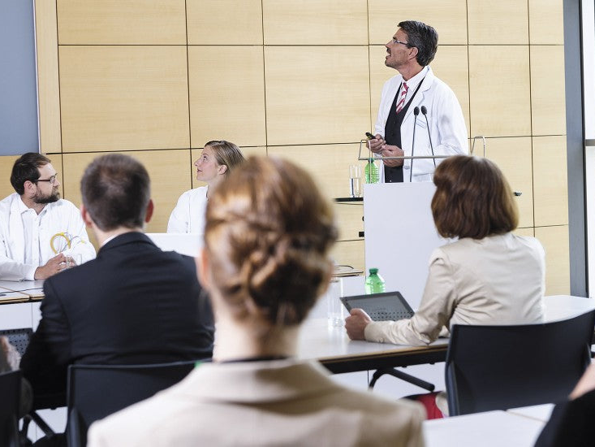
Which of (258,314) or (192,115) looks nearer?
(258,314)

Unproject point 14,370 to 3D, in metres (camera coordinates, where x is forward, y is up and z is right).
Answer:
(2.24, -0.37, -0.71)

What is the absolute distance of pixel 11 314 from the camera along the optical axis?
4172mm

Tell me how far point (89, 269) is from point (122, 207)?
19 cm

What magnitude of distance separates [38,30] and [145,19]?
29.5 inches

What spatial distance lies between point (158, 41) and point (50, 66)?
0.79 m

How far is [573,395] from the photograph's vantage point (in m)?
1.20

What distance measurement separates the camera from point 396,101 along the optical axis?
5410 mm

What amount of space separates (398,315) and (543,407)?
1106 millimetres

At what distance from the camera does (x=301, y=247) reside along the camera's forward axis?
1.03 metres

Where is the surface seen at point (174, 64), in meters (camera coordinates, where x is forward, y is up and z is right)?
(6.45, 1.15, -0.89)

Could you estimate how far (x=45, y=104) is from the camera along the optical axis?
20.1 ft

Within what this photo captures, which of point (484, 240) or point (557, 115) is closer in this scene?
point (484, 240)

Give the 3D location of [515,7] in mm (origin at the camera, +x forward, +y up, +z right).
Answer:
(7350, 1756, 1778)

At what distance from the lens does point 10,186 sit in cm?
607

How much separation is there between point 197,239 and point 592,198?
183 inches

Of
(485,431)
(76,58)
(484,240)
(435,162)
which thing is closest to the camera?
(485,431)

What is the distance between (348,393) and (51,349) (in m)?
1.54

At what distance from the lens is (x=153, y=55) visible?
21.0ft

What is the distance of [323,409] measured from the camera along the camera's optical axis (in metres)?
1.05

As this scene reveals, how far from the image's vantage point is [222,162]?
5268 mm

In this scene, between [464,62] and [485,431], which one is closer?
[485,431]

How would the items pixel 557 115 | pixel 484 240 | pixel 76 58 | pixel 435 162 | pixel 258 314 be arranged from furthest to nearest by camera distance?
1. pixel 557 115
2. pixel 76 58
3. pixel 435 162
4. pixel 484 240
5. pixel 258 314
